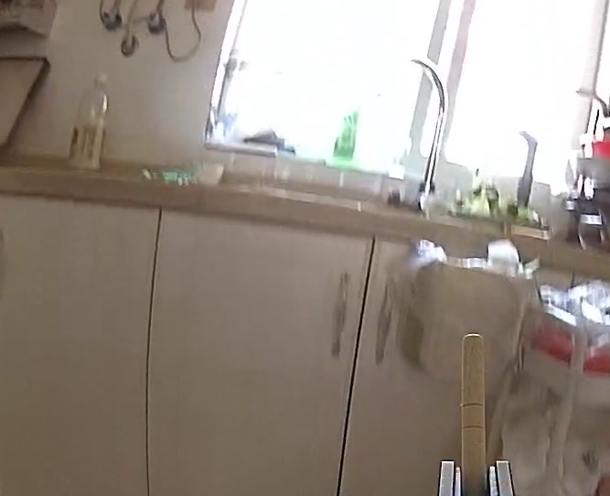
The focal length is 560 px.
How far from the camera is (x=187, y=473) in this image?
3.273 feet

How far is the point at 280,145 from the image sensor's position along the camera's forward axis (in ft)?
4.988

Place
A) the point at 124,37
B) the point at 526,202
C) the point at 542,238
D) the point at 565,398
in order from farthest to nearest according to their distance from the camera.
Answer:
1. the point at 124,37
2. the point at 526,202
3. the point at 542,238
4. the point at 565,398

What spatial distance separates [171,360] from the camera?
980 millimetres

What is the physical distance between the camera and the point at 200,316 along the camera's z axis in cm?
97.2

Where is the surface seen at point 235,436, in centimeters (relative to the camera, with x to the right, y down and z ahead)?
(-13.7, 33.2, 98.6)

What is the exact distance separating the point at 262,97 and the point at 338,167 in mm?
308

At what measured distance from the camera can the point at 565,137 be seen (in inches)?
60.12

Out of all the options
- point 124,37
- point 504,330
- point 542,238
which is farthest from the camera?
point 124,37

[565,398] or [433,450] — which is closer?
[565,398]

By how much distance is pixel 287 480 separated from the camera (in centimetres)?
98.8

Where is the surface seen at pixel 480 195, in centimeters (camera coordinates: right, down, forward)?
(34.3, -10.9, 108.0)

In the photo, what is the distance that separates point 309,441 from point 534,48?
129.6 centimetres

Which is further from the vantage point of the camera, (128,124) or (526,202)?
(128,124)

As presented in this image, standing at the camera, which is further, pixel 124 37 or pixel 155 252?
pixel 124 37

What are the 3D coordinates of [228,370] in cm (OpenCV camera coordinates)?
(-14.0, 20.8, 97.6)

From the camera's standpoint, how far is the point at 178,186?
37.68 inches

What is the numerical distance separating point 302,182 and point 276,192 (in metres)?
0.519

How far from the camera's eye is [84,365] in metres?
0.987

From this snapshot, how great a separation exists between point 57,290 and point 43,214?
139 millimetres

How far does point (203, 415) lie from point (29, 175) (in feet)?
1.806

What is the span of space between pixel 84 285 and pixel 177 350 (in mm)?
213

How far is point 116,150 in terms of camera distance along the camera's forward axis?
1.466 m
